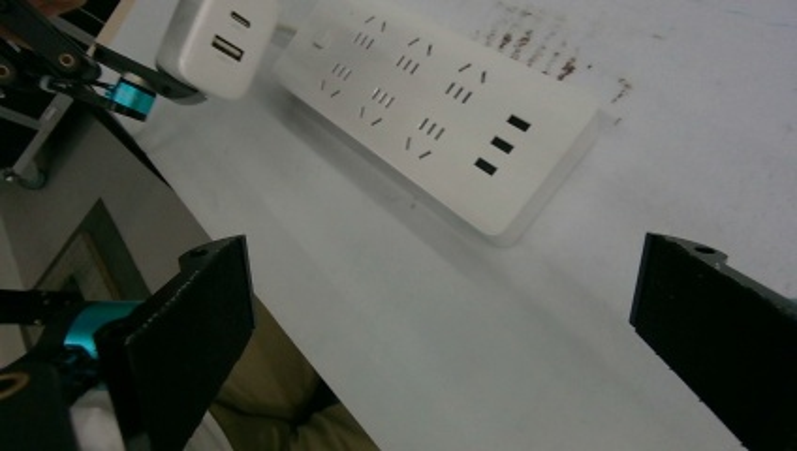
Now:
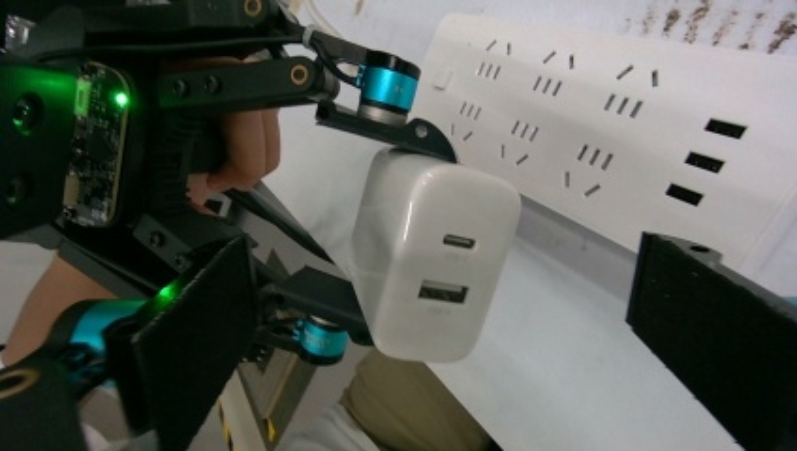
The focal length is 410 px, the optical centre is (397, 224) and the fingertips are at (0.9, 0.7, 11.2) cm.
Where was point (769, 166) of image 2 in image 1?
[538, 154]
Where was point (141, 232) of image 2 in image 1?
out of view
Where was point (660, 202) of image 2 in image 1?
[469, 170]
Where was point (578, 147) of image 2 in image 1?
[420, 119]
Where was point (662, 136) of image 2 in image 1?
[479, 121]
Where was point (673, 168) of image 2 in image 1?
[482, 146]
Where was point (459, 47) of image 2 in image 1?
[342, 14]
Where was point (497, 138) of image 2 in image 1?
[359, 100]
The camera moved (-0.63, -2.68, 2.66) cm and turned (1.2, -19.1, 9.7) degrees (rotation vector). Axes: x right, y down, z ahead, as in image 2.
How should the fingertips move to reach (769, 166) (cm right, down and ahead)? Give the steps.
Match in image 1: (538, 154)
Lens distortion: small
With the camera's turn undone = (538, 154) rotated by (-1.2, 19.1, -9.7) degrees = (699, 110)
Disparity in x = 699 − 769 = -70 px
Pixels from centre = 699 − 397 = 302 px
Depth = (focal length × move right − pixels from centre × move ahead) ÷ disparity = (410 × (-0.63) − 302 × 2.66) ÷ (-70) = (-258.3 − 803.32) ÷ (-70) = -1061.62 ÷ (-70) = 15.2 cm
Right of the camera = (x − centre x) × depth ÷ focal length = (769 − 397) × 15.2 ÷ 410 = 13.8 cm
Down from the camera = (y − centre y) × depth ÷ focal length = (166 − 224) × 15.2 ÷ 410 = -2.2 cm
Offset = (right, down, depth) − fingertips = (13.8, -2.2, 15.2) − (0.9, 0.7, 11.2) = (12.9, -2.9, 4.0) cm
Would the fingertips close on that exact spot? no
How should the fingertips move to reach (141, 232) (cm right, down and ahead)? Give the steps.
Match in image 1: out of view, so can't triangulate
Estimated depth ≈ 10.8 cm
Right of the camera = (x − centre x) × depth ÷ focal length = (141 − 397) × 10.8 ÷ 410 = -6.7 cm
Down from the camera = (y − centre y) × depth ÷ focal length = (232 − 224) × 10.8 ÷ 410 = 0.2 cm
Offset = (right, down, depth) − fingertips = (-6.7, 0.2, 10.8) − (0.9, 0.7, 11.2) = (-7.6, -0.5, -0.4) cm
Would the fingertips close on that exact spot? no
